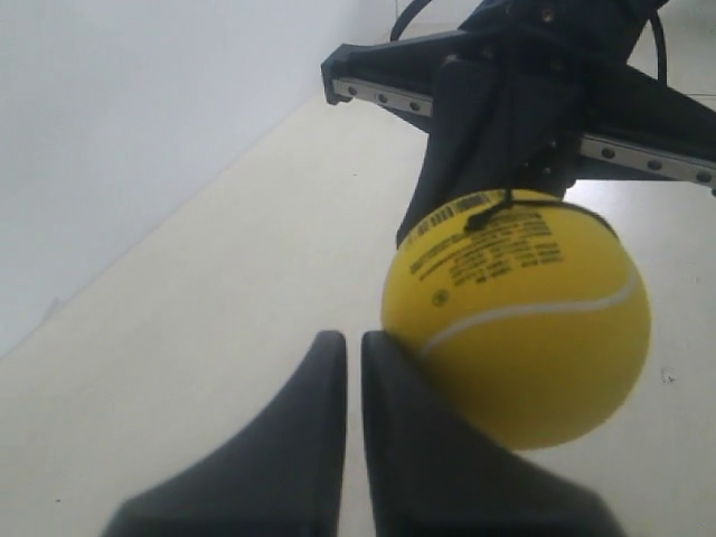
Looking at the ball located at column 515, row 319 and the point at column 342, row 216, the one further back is the point at column 342, row 216.
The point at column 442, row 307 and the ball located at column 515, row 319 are 1.5 cm apart.
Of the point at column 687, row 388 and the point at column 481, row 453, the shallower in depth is the point at column 481, row 453.
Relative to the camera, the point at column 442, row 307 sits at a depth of 11.6 cm.
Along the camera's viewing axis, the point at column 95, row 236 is 50.1 cm out.
